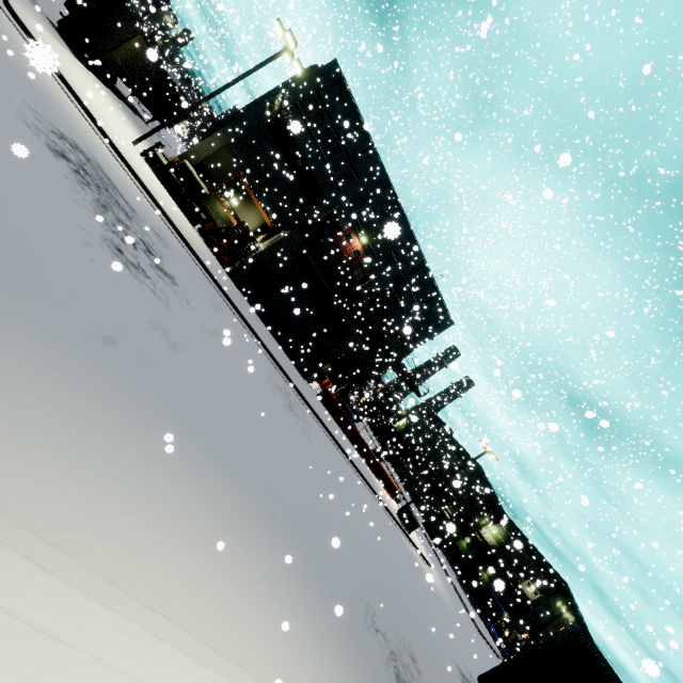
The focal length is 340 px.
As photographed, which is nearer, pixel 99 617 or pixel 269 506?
pixel 99 617

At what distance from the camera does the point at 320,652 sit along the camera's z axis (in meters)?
6.24

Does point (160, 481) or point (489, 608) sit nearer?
point (160, 481)

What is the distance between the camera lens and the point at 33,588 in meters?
2.59

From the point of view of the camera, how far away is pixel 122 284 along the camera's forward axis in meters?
7.77

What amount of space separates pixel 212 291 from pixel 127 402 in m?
11.1

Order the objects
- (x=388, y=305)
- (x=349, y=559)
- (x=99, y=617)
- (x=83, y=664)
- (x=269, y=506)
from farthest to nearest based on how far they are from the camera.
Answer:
(x=388, y=305), (x=349, y=559), (x=269, y=506), (x=99, y=617), (x=83, y=664)

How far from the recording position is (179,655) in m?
3.36

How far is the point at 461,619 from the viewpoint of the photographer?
27.5 m

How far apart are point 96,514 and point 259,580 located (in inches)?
128

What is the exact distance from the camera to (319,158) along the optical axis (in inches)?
1018

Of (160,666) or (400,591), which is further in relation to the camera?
(400,591)

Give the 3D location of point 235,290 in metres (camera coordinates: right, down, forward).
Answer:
(-6.23, -2.98, 20.05)

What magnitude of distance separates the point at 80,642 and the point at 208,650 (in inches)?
73.9

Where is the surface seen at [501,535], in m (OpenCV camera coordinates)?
(33.61, 40.80, 71.94)

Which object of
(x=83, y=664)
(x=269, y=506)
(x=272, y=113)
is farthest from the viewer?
(x=272, y=113)

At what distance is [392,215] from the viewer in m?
30.5

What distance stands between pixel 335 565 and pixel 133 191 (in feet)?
49.8

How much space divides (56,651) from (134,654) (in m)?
0.70

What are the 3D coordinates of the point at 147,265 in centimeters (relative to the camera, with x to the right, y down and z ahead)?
(-569, -224, 1003)

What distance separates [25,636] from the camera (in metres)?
2.42

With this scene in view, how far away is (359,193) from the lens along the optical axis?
29.3 meters

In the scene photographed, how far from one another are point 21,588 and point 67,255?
5.87 m
